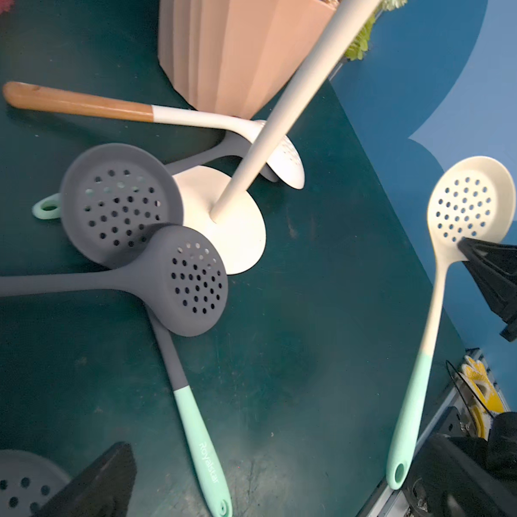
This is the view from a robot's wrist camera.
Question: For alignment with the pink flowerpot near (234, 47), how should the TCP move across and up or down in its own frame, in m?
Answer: left 0.046; up 0.156

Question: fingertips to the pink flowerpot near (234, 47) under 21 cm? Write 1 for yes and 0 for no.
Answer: 0

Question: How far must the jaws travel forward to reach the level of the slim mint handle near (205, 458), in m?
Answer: 0.094

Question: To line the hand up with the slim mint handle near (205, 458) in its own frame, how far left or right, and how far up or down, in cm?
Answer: left 6.1; down 15.2

